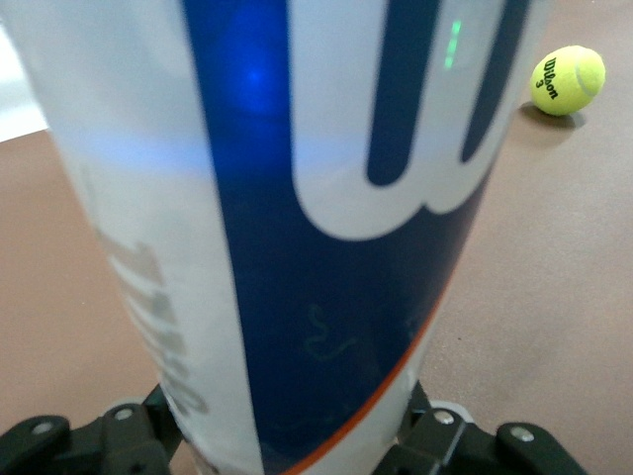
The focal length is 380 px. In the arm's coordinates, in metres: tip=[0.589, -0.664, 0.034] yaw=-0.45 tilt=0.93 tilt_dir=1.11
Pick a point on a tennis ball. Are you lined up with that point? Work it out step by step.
Tennis ball: at (568, 78)
Where the gripper would land if it went straight down: (299, 425)
Offset right in the image: about 0.278 m
Offset up in the image: about 0.334 m
Image right, in the arm's axes = (cos(yaw), sin(yaw)) = (cos(-0.45), sin(-0.45)) = (0.900, -0.435)
Image up, in the arm's axes = (-sin(yaw), cos(yaw)) = (0.435, 0.900)
Move = offset right * image right + offset up * image up = 0.278 * (0.900, -0.435) + 0.334 * (0.435, 0.900) = (0.395, 0.180) m
Goal = tip + move = (0.589, -0.664) + (0.395, 0.180) = (0.984, -0.484) m
Length of the move = sqrt(0.395^2 + 0.180^2) = 0.434 m
Lined up (within 0.02 m)? 0.434 >= 0.02, so no
